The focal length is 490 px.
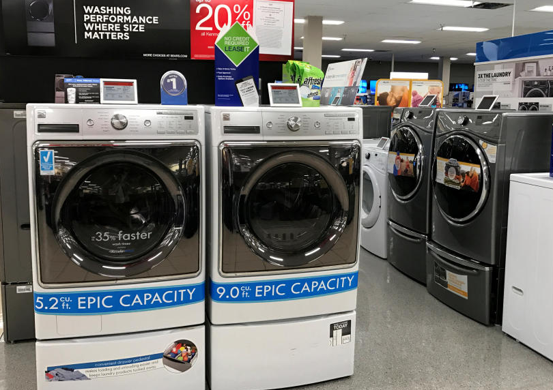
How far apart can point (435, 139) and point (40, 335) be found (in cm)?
277

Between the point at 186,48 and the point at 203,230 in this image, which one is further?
the point at 186,48

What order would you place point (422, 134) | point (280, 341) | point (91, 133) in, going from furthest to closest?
1. point (422, 134)
2. point (280, 341)
3. point (91, 133)

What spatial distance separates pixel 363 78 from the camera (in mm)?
21285

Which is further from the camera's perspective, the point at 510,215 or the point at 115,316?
the point at 510,215

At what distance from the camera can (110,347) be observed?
2.06 meters

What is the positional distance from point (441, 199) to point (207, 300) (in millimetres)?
1856

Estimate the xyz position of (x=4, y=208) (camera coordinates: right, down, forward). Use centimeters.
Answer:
(-145, 7, 259)

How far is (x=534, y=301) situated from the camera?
2689 millimetres

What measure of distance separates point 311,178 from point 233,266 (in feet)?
1.71

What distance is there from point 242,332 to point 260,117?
0.97m

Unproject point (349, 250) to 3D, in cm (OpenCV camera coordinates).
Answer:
(34, 26, 229)

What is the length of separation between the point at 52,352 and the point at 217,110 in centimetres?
121

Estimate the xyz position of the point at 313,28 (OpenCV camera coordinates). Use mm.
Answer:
(824, -3769, 10994)

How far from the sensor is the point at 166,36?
288cm

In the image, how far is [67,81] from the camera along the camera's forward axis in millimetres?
2157

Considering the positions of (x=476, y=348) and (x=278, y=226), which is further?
(x=476, y=348)

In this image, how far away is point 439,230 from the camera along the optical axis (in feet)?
11.1

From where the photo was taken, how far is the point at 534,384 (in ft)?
7.97

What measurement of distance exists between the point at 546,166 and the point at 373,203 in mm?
1614

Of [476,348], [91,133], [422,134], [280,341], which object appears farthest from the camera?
[422,134]

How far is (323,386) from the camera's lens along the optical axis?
236 cm

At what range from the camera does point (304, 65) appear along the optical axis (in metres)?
2.66
